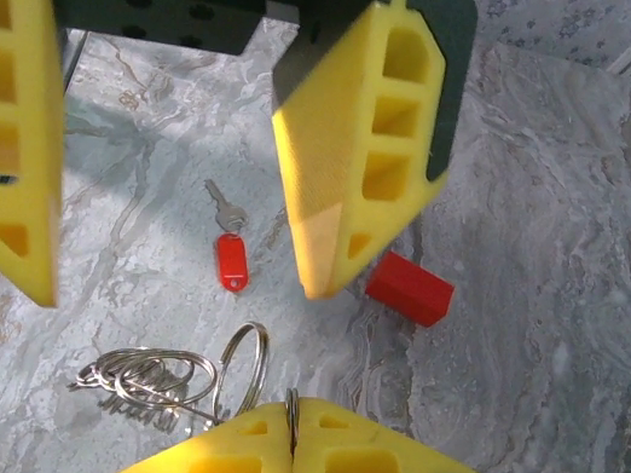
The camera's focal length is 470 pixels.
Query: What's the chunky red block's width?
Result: 3.8 centimeters
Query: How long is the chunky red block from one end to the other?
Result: 6.3 centimeters
